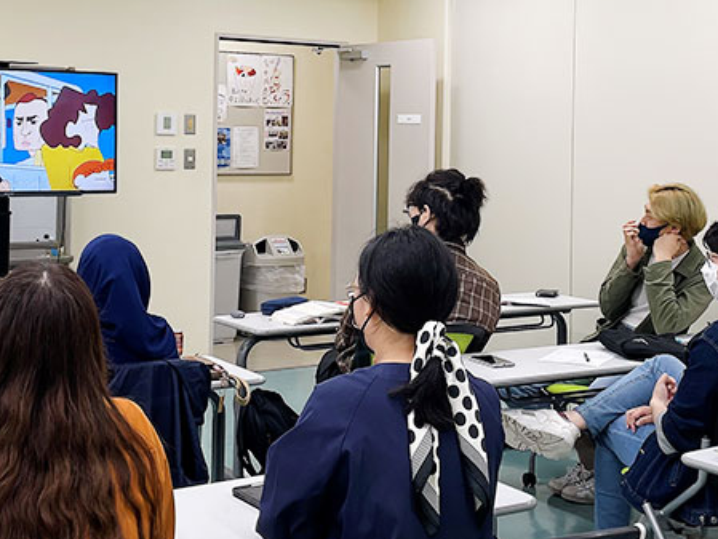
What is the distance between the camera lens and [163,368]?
3.53 meters

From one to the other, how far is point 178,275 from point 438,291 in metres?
5.37

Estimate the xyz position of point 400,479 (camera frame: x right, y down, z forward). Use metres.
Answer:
(0.07, 0.35, 1.94)

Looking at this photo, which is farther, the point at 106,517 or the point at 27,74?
the point at 27,74

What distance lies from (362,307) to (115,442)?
0.56m

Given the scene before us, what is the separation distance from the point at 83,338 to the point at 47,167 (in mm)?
4519

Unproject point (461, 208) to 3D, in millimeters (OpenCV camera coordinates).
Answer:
(429, -256, 4732)

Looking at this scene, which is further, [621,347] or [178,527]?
[621,347]

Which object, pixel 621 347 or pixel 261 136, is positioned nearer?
pixel 621 347

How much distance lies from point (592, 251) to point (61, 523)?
5.08 metres

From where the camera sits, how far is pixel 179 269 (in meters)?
7.29

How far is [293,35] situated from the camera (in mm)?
7611

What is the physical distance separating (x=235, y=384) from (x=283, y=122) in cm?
540

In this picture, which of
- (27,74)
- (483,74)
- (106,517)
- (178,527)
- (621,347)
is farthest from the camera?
(483,74)

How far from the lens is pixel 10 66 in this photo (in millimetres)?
6114

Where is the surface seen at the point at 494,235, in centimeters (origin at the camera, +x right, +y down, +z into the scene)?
(86, -22, 714)

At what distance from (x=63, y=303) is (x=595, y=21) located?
511cm

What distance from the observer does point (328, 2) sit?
7.74m

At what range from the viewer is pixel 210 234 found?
7.37m

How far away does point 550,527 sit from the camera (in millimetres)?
4444

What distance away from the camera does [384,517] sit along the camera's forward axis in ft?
6.36

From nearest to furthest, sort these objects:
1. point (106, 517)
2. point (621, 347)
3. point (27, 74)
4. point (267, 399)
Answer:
1. point (106, 517)
2. point (267, 399)
3. point (621, 347)
4. point (27, 74)

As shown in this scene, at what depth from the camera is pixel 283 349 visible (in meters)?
7.81
